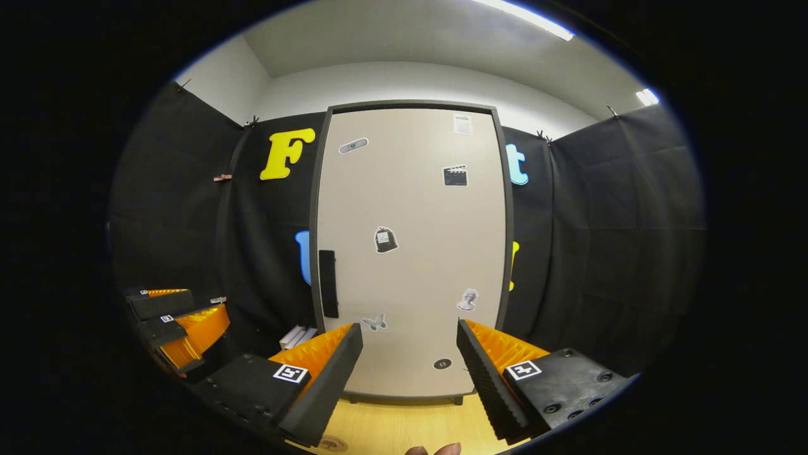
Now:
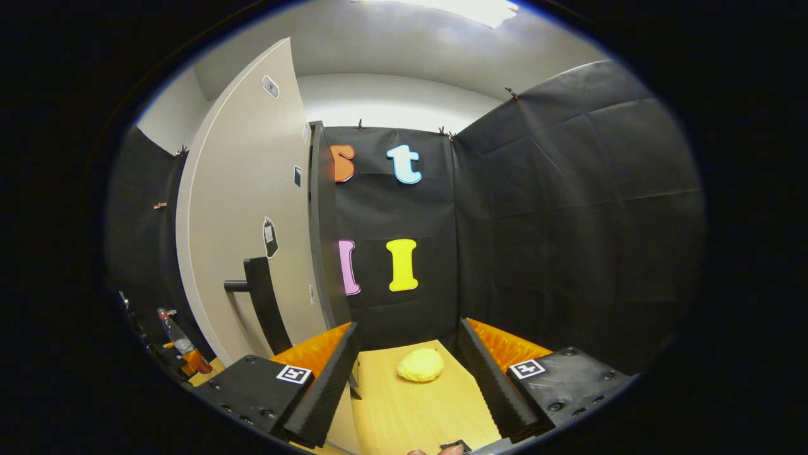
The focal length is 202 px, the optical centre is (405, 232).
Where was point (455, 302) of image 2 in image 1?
[537, 306]
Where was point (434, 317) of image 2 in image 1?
[518, 319]
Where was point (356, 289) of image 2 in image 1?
hidden
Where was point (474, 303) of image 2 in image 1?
[556, 309]
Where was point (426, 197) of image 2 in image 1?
[529, 200]
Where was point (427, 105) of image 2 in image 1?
[523, 105]
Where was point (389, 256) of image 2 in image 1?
hidden
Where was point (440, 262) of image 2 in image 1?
[535, 266]
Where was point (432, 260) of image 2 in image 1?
[526, 264]
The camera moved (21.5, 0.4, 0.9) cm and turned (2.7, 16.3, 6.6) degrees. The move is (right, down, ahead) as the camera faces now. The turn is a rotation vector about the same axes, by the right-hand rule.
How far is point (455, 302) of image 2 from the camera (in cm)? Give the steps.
Match in image 1: (537, 306)
Lens distortion: too large to triangulate
Depth ≈ 92.0 cm
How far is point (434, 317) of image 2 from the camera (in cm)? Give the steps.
Match in image 1: (518, 319)
Lens distortion: too large to triangulate
Depth ≈ 89.0 cm
